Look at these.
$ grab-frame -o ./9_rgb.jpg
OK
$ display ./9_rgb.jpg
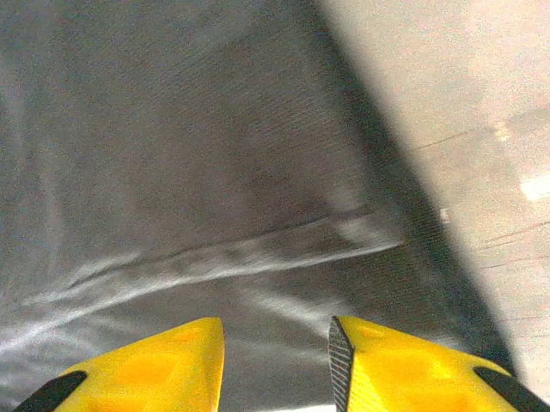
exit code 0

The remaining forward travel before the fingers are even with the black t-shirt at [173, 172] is 34 mm.
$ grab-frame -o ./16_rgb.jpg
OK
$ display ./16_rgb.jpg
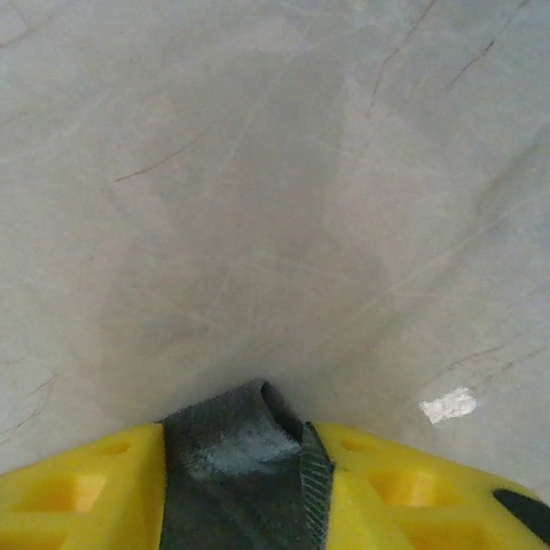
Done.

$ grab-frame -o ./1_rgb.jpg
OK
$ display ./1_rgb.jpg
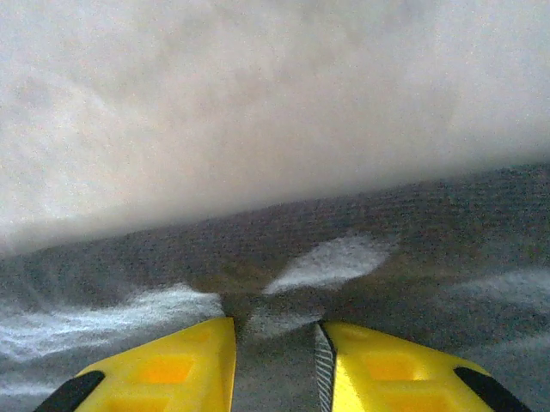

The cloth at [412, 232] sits 47 mm from the gripper's fingertips.
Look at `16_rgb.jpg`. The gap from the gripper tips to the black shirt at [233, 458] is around 4 mm.
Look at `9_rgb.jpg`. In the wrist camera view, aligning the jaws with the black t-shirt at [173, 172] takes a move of 33 mm left and 35 mm up.
